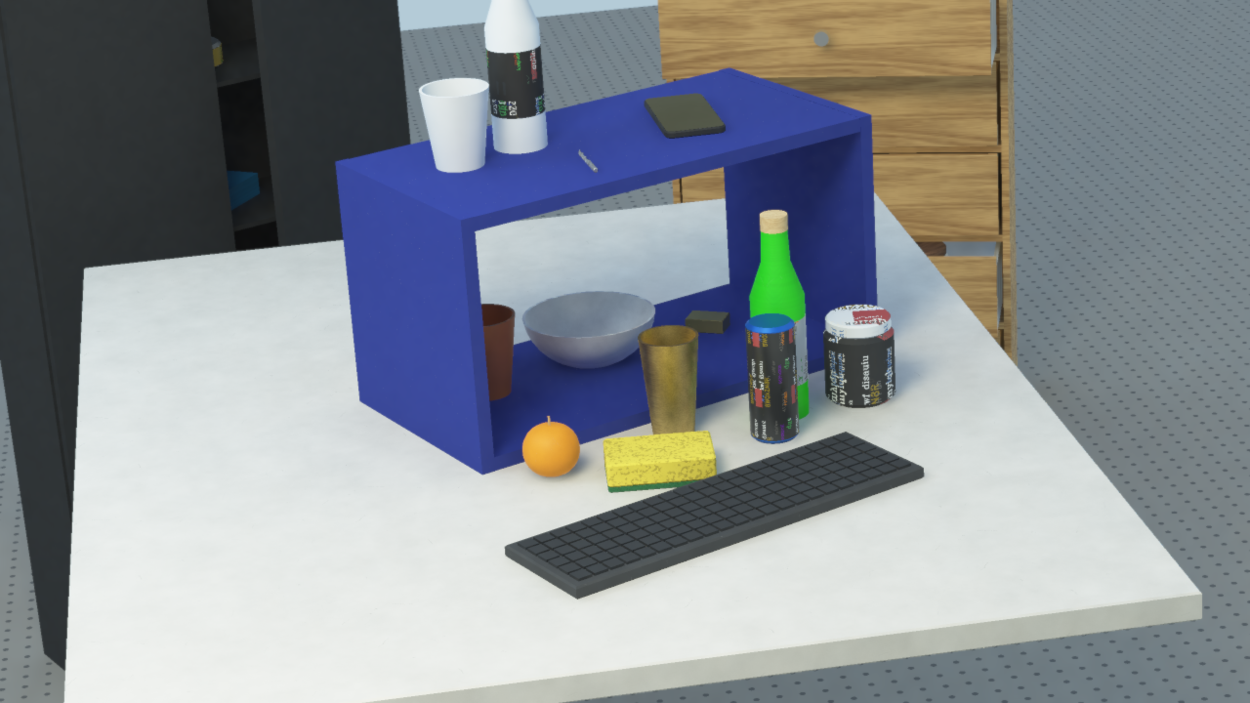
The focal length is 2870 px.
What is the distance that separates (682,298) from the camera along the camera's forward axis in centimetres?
349.6

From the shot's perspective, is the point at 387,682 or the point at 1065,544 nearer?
the point at 387,682

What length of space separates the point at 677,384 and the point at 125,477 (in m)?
0.608

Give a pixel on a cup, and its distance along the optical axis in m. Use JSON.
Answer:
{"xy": [456, 122], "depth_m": 3.092}

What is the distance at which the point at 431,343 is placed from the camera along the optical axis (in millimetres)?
3092

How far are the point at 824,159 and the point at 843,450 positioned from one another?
0.422 metres

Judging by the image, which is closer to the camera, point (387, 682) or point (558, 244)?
point (387, 682)

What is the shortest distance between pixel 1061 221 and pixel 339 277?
2496mm

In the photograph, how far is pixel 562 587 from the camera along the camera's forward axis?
2783 millimetres

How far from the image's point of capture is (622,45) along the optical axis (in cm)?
734.1

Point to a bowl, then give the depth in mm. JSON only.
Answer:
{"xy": [589, 327], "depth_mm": 3372}

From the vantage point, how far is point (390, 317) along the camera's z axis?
3.163 metres

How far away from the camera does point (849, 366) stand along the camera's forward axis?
10.349 ft

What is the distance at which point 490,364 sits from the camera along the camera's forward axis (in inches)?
125.98

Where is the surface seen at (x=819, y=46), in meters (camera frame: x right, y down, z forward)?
(0.312, -0.489, 4.595)

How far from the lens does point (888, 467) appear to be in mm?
2978

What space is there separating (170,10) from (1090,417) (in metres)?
1.809

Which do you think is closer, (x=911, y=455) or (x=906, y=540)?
(x=906, y=540)

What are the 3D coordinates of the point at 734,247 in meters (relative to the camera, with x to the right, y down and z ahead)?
(0.134, -0.127, 3.506)
